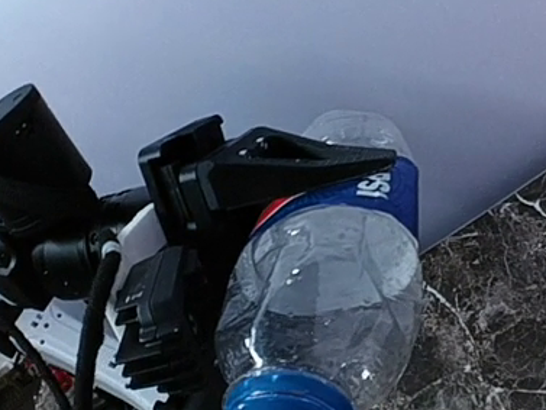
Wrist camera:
- camera depth of the spot at pixel (430, 10): 50.2 cm.
- the spot at pixel (129, 12) camera range: 47.9 cm.
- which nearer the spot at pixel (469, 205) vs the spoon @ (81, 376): Not in this picture.
- shallower of the bottle @ (326, 286) and the spot at pixel (51, 0): The bottle @ (326, 286).
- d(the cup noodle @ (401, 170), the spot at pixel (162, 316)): Not in frame.
